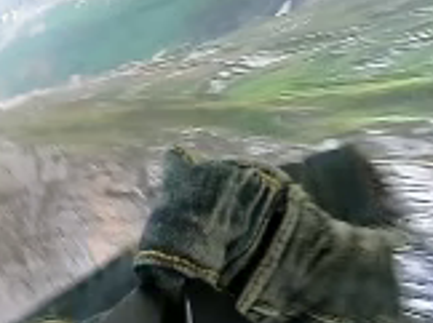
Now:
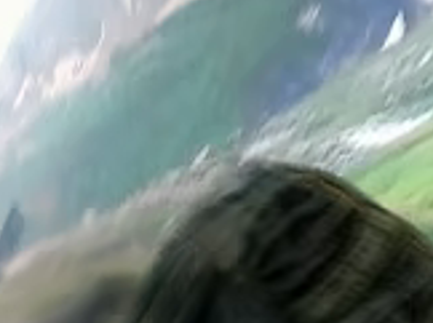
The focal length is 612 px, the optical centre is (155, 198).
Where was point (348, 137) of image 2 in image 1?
[244, 60]
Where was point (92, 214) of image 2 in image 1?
[75, 79]
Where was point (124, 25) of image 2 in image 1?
out of view
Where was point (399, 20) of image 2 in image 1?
[289, 1]
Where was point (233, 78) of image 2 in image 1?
[190, 13]
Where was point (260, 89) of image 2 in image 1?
[204, 23]
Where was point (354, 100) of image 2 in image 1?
[252, 40]
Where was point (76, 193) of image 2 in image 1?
[68, 63]
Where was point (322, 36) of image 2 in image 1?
[246, 1]
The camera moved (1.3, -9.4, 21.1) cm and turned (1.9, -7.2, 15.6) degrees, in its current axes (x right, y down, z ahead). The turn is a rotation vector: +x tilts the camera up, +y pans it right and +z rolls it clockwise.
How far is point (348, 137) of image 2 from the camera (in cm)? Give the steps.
Same point in image 1: (244, 60)
Lens distortion: small
With the camera's turn undone = (244, 60) rotated by (-1.9, 7.2, -15.6) degrees = (284, 49)
Parallax in y = 49 − 137 = -88 px
Pixels from centre = 49 − 198 = -149 px
Depth = (focal length × move down − pixels from centre × move ahead) / parallax = (612 × (-9.4) − (-149) × 21.1) / (-88) = (-5752.8 − (-3143.9)) / (-88) = -2608.9 / (-88) = 29.6 cm
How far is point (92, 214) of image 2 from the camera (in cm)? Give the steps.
Same point in image 1: (75, 79)
Lens distortion: small
With the camera's turn undone = (75, 79) rotated by (-1.9, 7.2, -15.6) degrees = (126, 116)
Parallax in y = 116 − 214 = -98 px
Pixels from centre = 116 − 198 = -82 px
Depth = (focal length × move down − pixels from centre × move ahead) / parallax = (612 × (-9.4) − (-82) × 21.1) / (-98) = (-5752.8 − (-1730.2)) / (-98) = -4022.6 / (-98) = 41.0 cm
